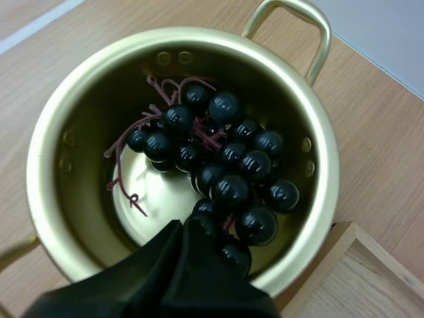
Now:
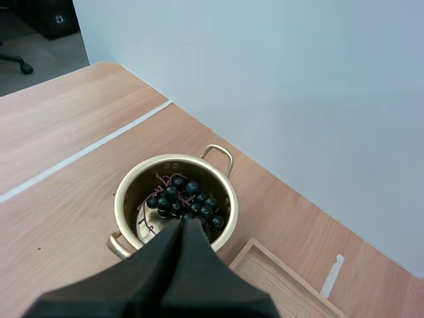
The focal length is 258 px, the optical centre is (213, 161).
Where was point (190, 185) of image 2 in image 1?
[219, 102]
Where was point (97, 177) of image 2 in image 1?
[46, 85]
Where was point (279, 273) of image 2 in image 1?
[404, 296]
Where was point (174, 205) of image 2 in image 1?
[184, 150]
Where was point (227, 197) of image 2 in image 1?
[309, 135]
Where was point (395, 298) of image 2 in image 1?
out of view
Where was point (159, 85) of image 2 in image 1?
out of view
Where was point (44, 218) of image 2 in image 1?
out of view
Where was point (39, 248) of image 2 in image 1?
out of view
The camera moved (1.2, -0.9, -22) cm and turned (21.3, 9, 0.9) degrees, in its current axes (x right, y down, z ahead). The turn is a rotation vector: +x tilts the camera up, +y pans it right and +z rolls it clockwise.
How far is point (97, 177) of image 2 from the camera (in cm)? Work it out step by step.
Same point in image 1: (46, 85)
Lens distortion: small
Without the rotation = (46, 85) rotated by (-21.3, -9, -0.9) degrees = (-11, 183)
Parallax in x = -11 - 97 = -108 px
Pixels from centre = -11 - 213 = -224 px
Depth = (focal length · move right - pixels from centre · move ahead) / parallax = (258 · 1.2 - (-224) · (-22)) / (-108) = (309.6 - 4928) / (-108) = -4618.4 / (-108) = 42.8 cm
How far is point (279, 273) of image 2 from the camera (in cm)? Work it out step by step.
Same point in image 1: (404, 296)
Lens distortion: small
Without the rotation = (404, 296) rotated by (-21.3, -9, -0.9) degrees = (397, 423)
Parallax in y = 423 - 273 = 150 px
Pixels from centre = 423 - 161 = 262 px
Depth = (focal length · move down - pixels from centre · move ahead) / parallax = (258 · (-0.9) - 262 · (-22)) / 150 = (-232.2 - (-5764)) / 150 = 5531.8 / 150 = 36.9 cm
